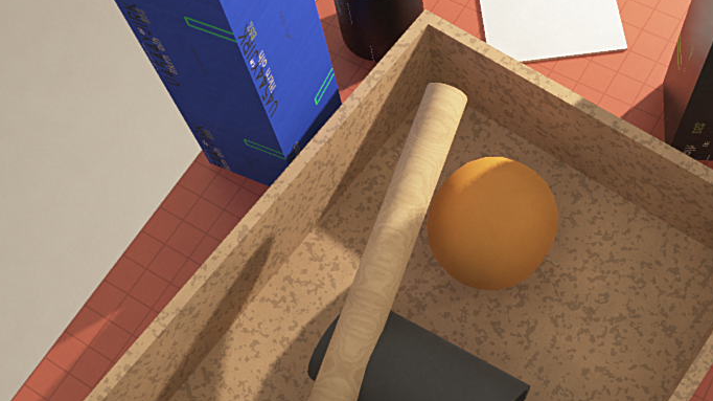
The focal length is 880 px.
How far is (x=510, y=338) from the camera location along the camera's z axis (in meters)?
0.54

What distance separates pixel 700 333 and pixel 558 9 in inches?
10.12

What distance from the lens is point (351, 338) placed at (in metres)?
0.47

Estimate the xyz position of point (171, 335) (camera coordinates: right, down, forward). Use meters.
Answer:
(-0.106, 0.078, 0.509)

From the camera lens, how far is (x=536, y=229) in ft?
1.64

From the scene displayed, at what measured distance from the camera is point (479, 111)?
613mm

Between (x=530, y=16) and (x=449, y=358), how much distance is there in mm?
291

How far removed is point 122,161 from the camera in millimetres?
1676

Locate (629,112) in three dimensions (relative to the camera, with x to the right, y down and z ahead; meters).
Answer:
(0.189, -0.061, 0.604)

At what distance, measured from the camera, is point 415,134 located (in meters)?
0.50

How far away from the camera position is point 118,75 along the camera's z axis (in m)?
1.76

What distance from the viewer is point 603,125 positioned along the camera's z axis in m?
0.52

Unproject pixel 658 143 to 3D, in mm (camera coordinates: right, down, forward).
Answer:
(176, -33, 508)

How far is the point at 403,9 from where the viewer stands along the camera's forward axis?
23.44 inches
